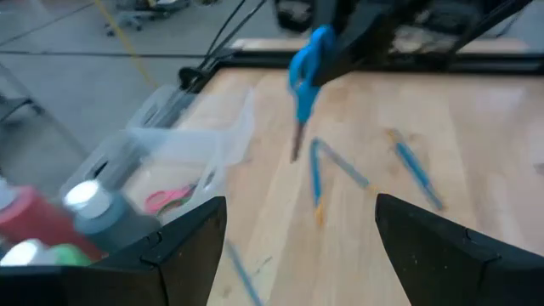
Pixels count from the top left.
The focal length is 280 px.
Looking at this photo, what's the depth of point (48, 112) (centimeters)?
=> 241.6 cm.
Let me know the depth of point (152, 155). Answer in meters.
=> 0.478 m.
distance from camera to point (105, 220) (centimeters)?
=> 24.6 cm.
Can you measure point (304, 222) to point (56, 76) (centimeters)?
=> 360.7 cm.
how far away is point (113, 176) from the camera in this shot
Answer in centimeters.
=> 44.7 cm.
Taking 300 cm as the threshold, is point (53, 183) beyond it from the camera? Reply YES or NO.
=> NO.
